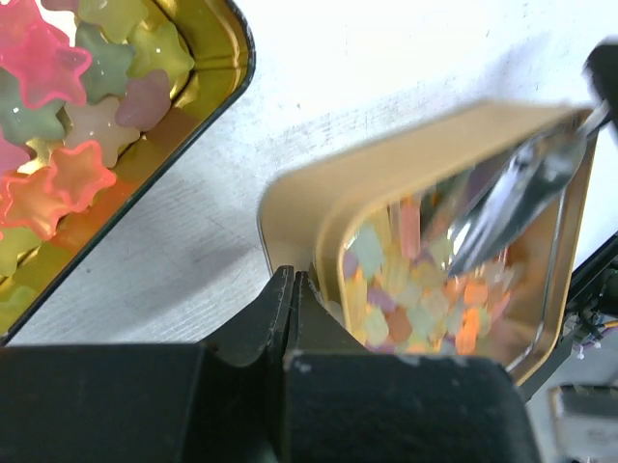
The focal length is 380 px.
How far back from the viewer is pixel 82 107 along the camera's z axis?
4.33 inches

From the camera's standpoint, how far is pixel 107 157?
0.118m

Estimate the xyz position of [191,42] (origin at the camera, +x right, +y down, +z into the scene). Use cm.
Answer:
(-3.8, -6.3, 12.3)

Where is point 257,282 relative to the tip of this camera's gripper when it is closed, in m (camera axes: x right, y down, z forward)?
(-0.019, 0.005, 0.031)

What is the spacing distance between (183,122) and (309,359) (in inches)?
3.86

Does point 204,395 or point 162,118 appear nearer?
point 204,395

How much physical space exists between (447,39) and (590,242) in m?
0.331

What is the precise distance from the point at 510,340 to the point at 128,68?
0.289 meters

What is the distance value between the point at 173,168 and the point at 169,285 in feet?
0.160

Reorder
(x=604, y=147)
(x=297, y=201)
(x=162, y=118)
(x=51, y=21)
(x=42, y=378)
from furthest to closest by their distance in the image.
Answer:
(x=604, y=147) → (x=297, y=201) → (x=162, y=118) → (x=51, y=21) → (x=42, y=378)

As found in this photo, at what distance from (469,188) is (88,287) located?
17.7cm

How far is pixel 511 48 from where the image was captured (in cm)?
23.0

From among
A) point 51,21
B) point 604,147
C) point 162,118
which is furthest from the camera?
point 604,147

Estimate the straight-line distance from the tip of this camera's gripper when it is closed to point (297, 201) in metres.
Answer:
0.031

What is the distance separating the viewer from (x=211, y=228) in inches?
6.26

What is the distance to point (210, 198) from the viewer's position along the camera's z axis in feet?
0.507

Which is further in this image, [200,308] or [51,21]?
[200,308]

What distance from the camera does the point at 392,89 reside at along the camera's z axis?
0.189 m

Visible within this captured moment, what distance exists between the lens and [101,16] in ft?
0.349

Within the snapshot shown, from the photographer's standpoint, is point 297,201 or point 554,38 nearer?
point 297,201

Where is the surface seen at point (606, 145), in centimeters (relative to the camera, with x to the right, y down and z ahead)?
(28.0, -8.5, 35.0)

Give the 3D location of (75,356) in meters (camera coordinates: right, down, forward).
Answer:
(-0.020, 0.011, 0.033)

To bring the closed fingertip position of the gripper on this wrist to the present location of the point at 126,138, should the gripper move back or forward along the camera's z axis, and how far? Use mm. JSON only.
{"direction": "back", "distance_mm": 29}

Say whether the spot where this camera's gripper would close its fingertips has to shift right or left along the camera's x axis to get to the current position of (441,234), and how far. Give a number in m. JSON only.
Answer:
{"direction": "right", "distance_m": 0.078}

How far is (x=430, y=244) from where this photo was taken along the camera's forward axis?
21.0cm

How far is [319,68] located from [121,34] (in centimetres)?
8.0

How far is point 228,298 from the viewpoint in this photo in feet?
0.572
